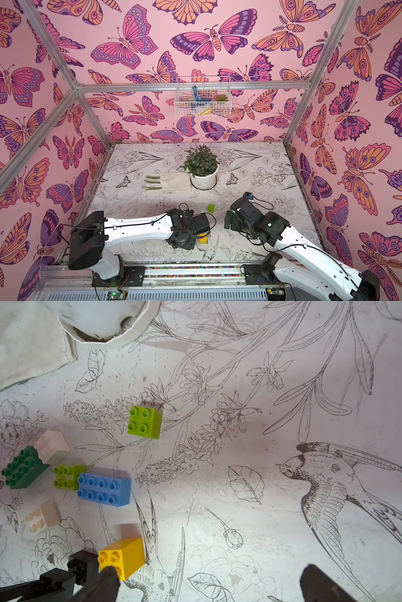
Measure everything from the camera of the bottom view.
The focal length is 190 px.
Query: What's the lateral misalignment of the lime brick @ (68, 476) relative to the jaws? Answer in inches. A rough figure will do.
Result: left by 7 in
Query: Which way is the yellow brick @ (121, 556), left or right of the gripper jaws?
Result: left
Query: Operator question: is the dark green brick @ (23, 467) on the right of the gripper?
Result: no
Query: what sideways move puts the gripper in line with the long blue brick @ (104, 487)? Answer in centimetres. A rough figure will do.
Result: left by 13 cm
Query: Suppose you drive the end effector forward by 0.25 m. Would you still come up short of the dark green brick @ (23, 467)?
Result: no
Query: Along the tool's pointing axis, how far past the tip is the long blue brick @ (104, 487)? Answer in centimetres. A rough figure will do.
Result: 14 cm
